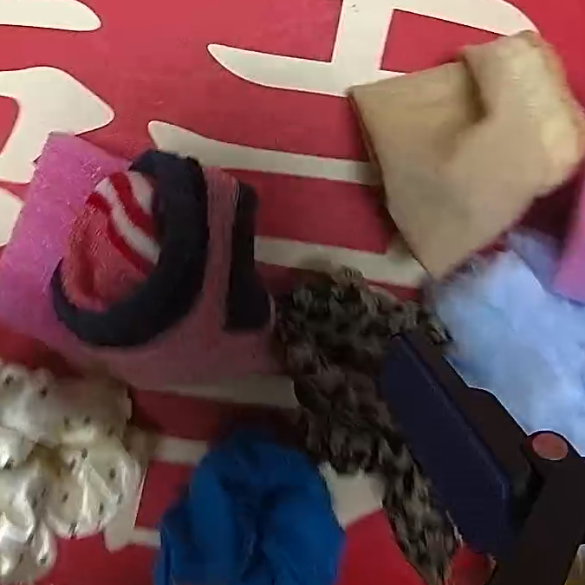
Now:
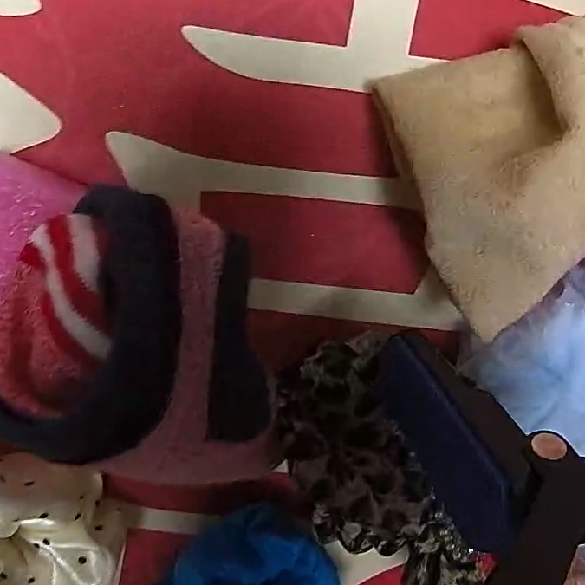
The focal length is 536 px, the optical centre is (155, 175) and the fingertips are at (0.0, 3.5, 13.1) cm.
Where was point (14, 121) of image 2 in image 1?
[76, 111]
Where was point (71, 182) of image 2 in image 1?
[122, 156]
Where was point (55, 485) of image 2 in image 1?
[94, 398]
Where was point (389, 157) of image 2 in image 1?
[363, 146]
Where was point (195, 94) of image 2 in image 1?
[216, 95]
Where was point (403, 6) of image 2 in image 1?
[376, 32]
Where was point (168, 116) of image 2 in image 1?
[196, 111]
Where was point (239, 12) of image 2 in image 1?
[251, 35]
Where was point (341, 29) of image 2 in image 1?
[327, 49]
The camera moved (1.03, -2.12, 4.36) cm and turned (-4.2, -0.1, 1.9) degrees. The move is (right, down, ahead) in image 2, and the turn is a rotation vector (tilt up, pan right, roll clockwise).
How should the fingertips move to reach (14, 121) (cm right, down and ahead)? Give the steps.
Match in image 1: (76, 111)
Lens distortion: small
With the camera's turn undone = (76, 111) rotated by (4.2, 0.1, -1.9) degrees = (73, 73)
Disparity in x = 73 - 14 = 59 px
Pixels from centre = 73 - 155 = -82 px
Depth = (focal length · move right - pixels from centre · move ahead) / disparity = (536 · 1.03 - (-82) · 4.36) / 59 = (552.08 - (-357.52)) / 59 = 909.6 / 59 = 15.4 cm
Right of the camera ≈ -4.2 cm
Down from the camera ≈ -1.6 cm
From the fingertips = (right, down, depth) - fingertips = (-4.2, -1.6, 15.4) - (0.0, 3.5, 13.1) = (-4.2, -5.1, 2.3) cm
If I closed now, would that point be between the fingertips? no
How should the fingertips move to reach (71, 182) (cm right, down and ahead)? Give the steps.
Match in image 1: (122, 156)
Lens distortion: small
With the camera's turn undone = (122, 156) rotated by (4.2, 0.1, -1.9) degrees = (122, 118)
Disparity in y = 118 - 182 = -64 px
Pixels from centre = 118 - 175 = -57 px
Depth = (focal length · move down - pixels from centre · move ahead) / disparity = (536 · (-2.12) - (-57) · 4.36) / (-64) = (-1136.32 - (-248.52)) / (-64) = -887.8 / (-64) = 13.9 cm
Right of the camera = (x - centre x) · depth / focal length = (71 - 155) · 13.9 / 536 = -2.2 cm
Down from the camera = (y - centre y) · depth / focal length = (182 - 175) · 13.9 / 536 = 0.2 cm
From the fingertips = (right, down, depth) - fingertips = (-2.2, 0.2, 13.9) - (0.0, 3.5, 13.1) = (-2.2, -3.3, 0.8) cm
If I closed now, would that point be between the fingertips? no
